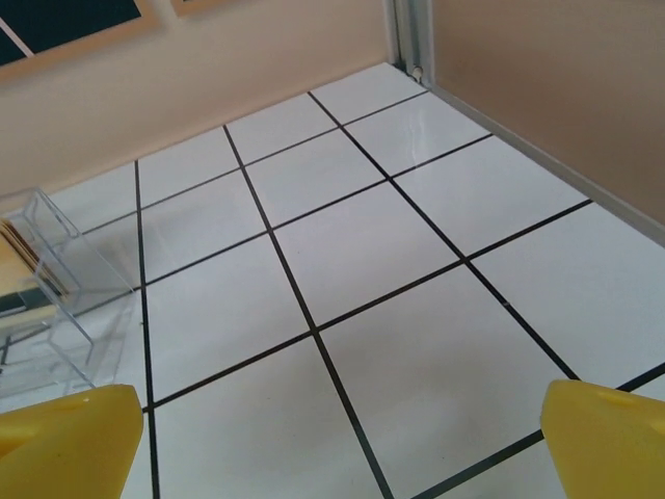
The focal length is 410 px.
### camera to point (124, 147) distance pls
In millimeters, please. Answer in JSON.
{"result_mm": 450}

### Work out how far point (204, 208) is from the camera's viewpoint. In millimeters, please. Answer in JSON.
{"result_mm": 345}

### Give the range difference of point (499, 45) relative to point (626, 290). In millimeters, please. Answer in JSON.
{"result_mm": 159}

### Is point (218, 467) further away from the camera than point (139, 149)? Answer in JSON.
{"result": false}

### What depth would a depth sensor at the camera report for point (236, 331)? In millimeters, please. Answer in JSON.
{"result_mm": 250}

